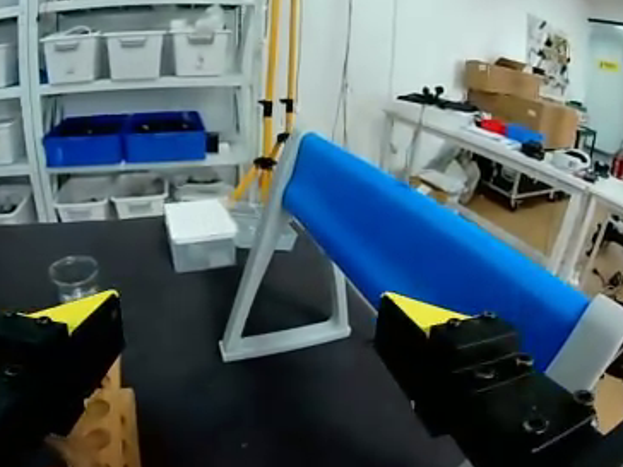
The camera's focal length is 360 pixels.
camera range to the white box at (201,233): 53.7 centimeters
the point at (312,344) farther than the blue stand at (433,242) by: 27.0 centimeters
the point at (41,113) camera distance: 135.5 centimeters
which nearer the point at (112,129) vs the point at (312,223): the point at (312,223)
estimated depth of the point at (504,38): 298.6 centimeters
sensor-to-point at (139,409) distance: 31.9 centimeters
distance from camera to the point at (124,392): 30.5 centimeters
